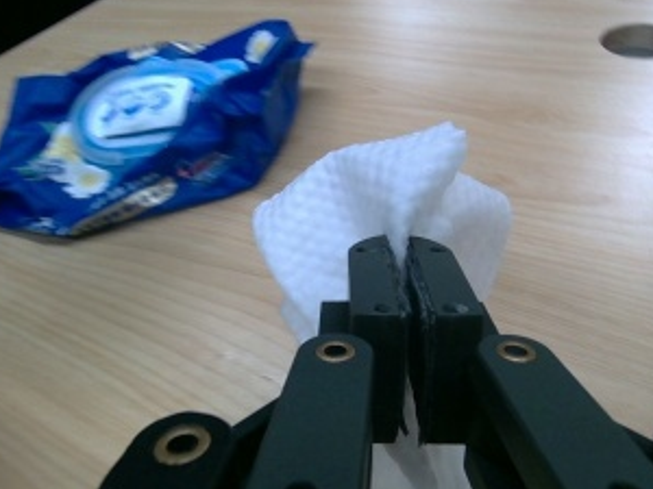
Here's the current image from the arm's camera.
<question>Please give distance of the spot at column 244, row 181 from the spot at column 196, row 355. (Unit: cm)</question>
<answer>10.4 cm</answer>
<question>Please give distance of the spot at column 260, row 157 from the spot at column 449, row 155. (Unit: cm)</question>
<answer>17.2 cm</answer>
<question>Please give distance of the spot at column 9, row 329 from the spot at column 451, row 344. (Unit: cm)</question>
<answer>23.9 cm</answer>
